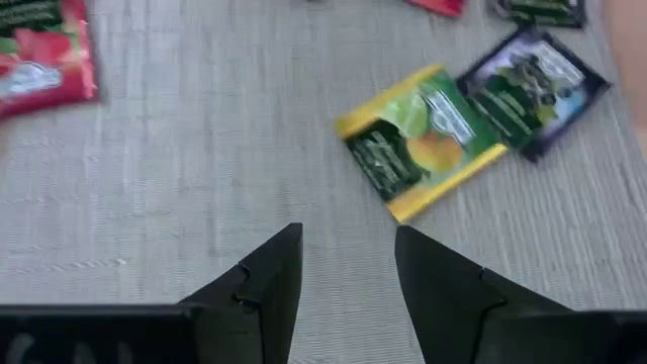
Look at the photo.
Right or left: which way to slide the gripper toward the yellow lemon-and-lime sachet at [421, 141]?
right

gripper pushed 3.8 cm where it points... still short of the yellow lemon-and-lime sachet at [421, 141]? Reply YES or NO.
YES

